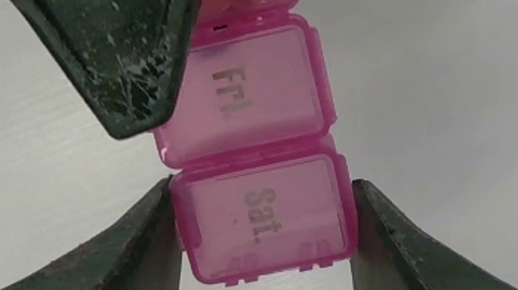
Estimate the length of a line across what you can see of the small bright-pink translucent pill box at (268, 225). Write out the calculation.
Actual size: about 2.7 cm
Edges: (255, 158), (277, 271)
Apparent size = sqrt((277 - 255)^2 + (271 - 158)^2) = 115 px
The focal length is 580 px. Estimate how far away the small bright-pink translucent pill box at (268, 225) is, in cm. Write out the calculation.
Distance = focal length * actual size / apparent size = 580 * 2.7 / 115 = 13.6 cm
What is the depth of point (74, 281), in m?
0.08
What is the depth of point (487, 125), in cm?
31.3
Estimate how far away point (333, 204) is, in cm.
12.8
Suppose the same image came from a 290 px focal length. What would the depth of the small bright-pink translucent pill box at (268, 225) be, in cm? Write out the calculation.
Distance = focal length * actual size / apparent size = 290 * 2.7 / 115 = 6.8 cm
